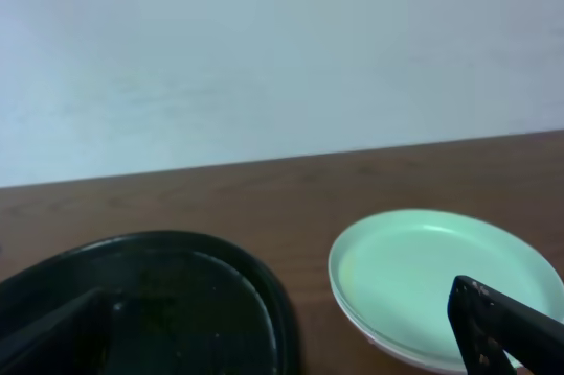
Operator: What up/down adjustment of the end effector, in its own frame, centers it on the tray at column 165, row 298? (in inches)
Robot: 7.0 down
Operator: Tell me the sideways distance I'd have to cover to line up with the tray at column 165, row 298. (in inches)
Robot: 4.3 to the left
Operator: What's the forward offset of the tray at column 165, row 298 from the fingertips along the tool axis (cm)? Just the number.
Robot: 19.7
